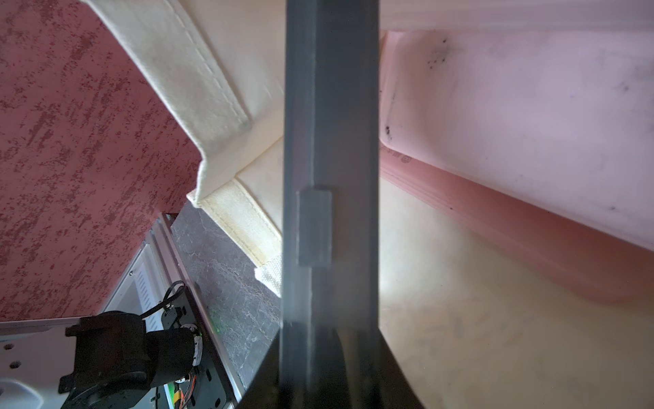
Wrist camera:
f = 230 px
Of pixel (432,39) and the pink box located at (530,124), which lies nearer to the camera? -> pink box located at (530,124)
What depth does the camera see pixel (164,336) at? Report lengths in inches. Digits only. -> 12.2
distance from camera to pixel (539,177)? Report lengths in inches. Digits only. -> 5.4
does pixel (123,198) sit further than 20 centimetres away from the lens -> yep
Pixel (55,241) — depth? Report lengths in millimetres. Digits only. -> 430
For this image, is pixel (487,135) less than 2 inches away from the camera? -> nope
